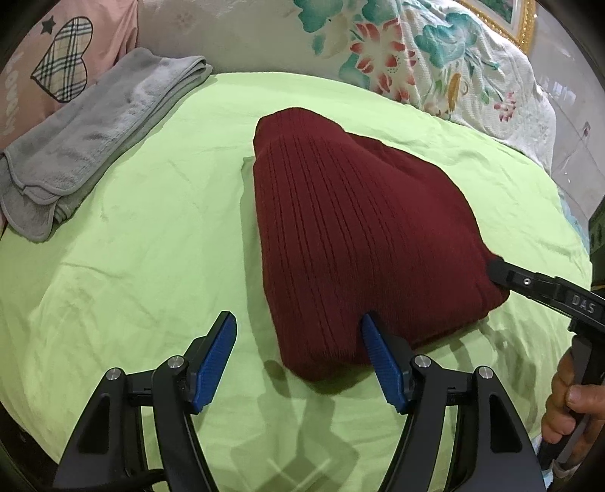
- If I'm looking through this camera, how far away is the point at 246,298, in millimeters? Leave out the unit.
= 172
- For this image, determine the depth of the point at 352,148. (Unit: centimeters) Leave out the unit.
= 20.1
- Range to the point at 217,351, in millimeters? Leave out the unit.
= 90
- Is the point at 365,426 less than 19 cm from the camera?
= Yep.
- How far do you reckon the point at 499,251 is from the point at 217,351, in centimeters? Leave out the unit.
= 37.5
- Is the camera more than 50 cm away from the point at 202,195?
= Nope.
